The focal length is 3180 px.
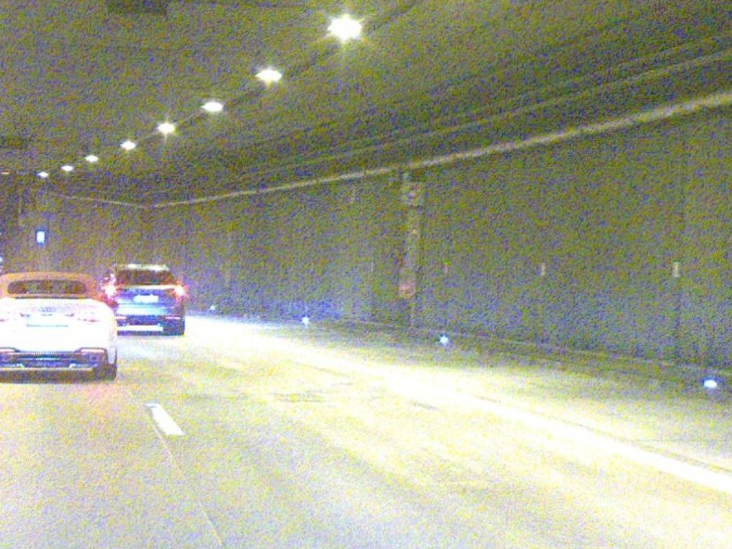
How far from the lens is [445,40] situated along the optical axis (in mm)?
49183

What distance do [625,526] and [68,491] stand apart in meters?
3.90

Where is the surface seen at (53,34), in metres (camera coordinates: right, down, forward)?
(-5.08, -3.87, 51.60)

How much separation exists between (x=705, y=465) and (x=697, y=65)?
17.6m

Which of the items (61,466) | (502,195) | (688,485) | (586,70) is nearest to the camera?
(688,485)

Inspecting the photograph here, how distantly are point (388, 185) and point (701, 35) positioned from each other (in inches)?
1268

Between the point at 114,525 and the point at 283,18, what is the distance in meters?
28.7

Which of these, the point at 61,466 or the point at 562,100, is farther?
the point at 562,100

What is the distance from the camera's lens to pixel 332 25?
4688cm

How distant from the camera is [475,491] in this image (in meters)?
20.5

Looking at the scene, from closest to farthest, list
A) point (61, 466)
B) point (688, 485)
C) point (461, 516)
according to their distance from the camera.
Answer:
point (461, 516) → point (688, 485) → point (61, 466)

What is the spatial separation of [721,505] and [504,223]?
132ft

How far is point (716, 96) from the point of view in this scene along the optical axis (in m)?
41.2

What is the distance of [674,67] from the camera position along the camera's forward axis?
43.8 m

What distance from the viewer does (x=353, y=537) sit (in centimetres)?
1739

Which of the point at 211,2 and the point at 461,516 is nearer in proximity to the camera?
the point at 461,516

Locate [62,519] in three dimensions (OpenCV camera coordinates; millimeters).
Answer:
(-1765, 1418, 18441)

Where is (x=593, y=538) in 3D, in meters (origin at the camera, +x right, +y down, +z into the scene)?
(1.25, 1.44, 17.46)

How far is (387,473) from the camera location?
22.3 m

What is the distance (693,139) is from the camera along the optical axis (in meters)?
44.3

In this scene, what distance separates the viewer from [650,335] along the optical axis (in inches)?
1835

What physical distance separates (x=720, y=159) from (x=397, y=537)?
1004 inches
